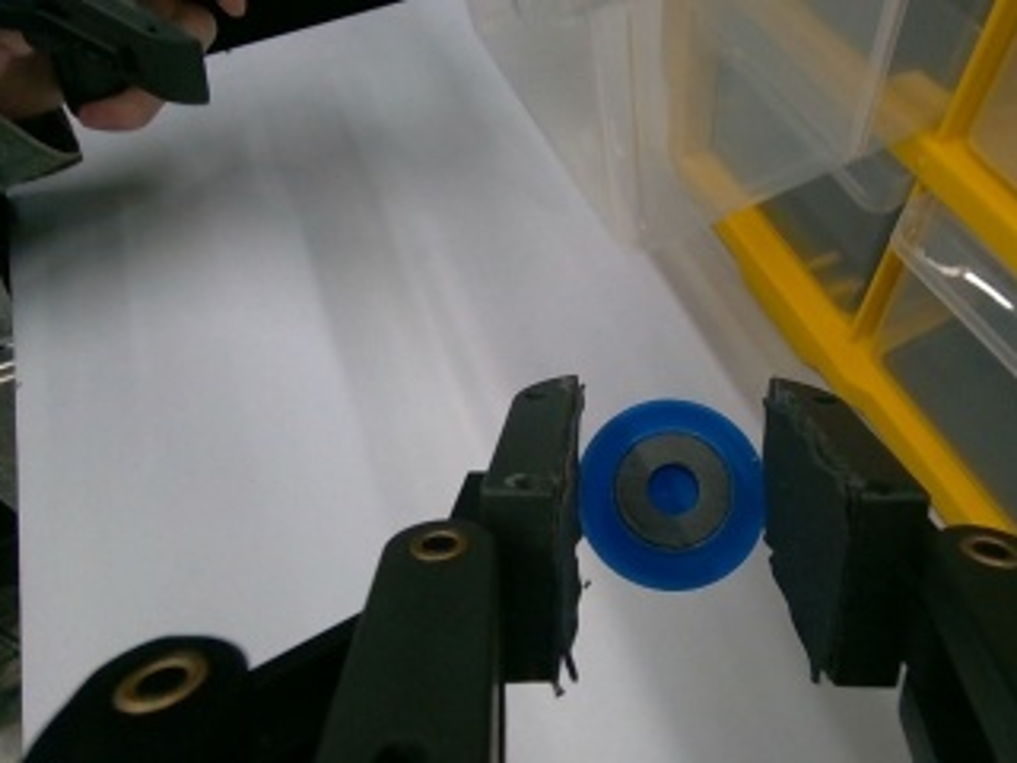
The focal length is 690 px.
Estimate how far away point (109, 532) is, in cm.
26.9
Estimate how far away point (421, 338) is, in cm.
30.9
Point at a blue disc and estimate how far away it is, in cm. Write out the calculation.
Location: (672, 468)
Opposite edges: (672, 402), (672, 589)
Apparent span = 589 - 402 = 187 px
Actual span ~ 2.3 cm
Depth = focal length * actual span / apparent span = 690 * 2.3 / 187 = 8.5 cm
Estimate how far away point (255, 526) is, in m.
0.267
